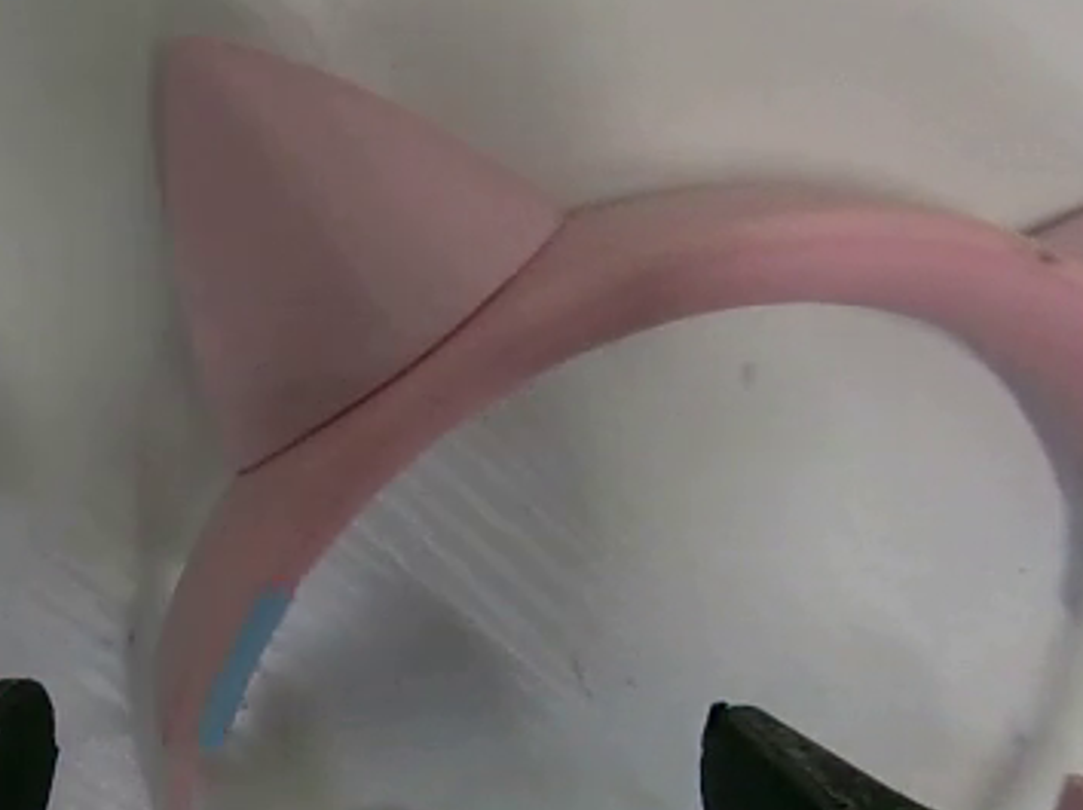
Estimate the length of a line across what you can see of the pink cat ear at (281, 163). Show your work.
Physical size: about 4.3 cm
Edge pixels: (200, 41), (412, 359)
Size in pixels = sqrt((412 - 200)^2 + (359 - 41)^2) = 382 px
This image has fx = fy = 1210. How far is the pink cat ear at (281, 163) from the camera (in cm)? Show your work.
Distance = focal length * physical size / size in pixels = 1210 * 4.3 / 382 = 13.6 cm
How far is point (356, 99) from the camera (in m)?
0.141
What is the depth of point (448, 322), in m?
0.148
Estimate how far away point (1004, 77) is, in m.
0.159
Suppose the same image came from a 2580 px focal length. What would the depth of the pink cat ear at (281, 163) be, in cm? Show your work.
Distance = focal length * physical size / size in pixels = 2580 * 4.3 / 382 = 29.0 cm
